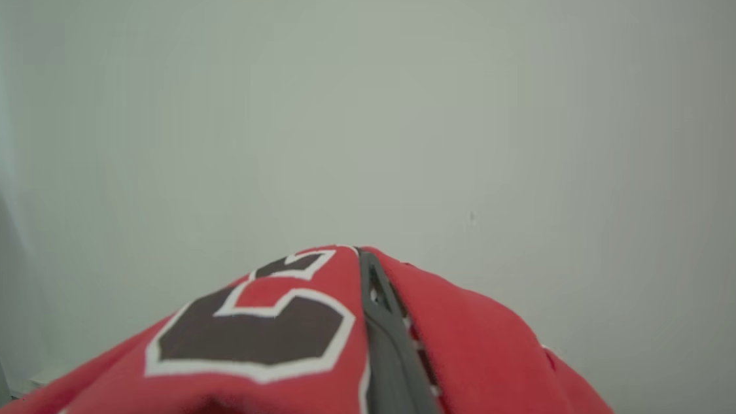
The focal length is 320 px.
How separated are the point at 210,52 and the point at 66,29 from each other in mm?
383

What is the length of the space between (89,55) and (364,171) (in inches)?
24.82

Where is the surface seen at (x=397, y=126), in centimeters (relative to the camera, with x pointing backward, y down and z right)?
(-50.5, -12.2, 4.3)

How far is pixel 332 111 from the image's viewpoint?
529 millimetres

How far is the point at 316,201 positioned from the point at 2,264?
94.8 cm

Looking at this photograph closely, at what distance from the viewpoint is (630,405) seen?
0.458 metres

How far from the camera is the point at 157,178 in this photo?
634 millimetres

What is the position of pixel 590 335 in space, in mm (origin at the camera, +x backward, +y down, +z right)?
(-465, 194, 337)

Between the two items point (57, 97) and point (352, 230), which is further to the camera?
point (57, 97)

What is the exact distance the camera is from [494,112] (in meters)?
0.468

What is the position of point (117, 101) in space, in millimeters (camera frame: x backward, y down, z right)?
(-639, -216, -510)

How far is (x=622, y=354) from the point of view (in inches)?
17.94

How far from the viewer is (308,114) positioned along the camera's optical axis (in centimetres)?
53.9

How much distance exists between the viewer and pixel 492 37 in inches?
18.04

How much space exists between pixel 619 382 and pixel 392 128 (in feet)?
1.727

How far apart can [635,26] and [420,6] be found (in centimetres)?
27.4

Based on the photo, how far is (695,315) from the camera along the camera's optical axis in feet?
1.399

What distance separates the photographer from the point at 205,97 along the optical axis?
1.918ft

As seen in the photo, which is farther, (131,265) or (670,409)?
(131,265)

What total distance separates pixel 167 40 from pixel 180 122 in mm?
147

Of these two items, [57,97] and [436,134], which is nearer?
[436,134]
